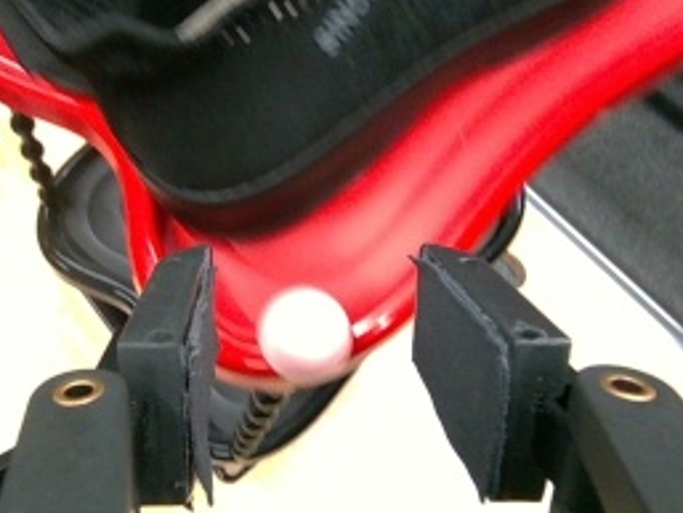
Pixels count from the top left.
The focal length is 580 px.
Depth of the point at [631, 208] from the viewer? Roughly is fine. 1518 mm
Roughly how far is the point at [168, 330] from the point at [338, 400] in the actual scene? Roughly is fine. 478 mm
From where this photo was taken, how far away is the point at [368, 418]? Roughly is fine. 533 mm
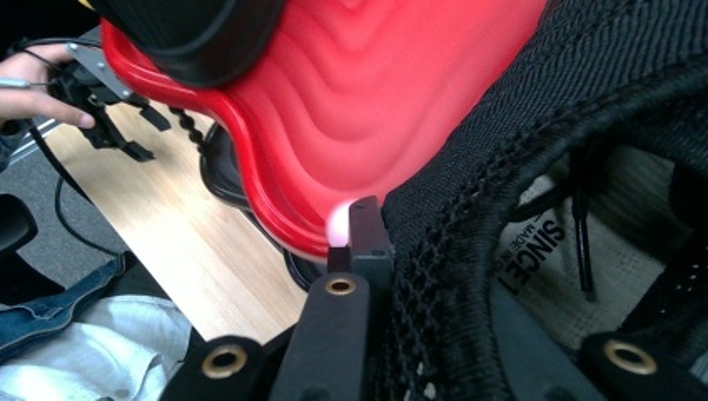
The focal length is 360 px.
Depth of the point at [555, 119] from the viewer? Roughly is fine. 80 mm
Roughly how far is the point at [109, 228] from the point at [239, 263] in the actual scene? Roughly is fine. 893 mm
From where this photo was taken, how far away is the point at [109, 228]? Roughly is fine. 1159 mm
